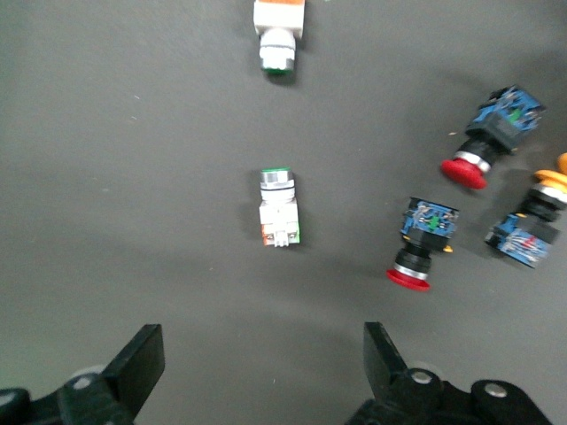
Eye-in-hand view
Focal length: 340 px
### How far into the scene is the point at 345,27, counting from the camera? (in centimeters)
roughly 27.5 cm

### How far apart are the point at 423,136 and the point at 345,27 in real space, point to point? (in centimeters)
roughly 11.2 cm

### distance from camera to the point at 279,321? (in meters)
roughly 0.330 m

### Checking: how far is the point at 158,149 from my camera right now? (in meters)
roughly 0.297 m

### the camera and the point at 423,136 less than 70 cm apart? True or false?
true

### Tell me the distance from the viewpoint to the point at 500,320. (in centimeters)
roughly 32.8 cm

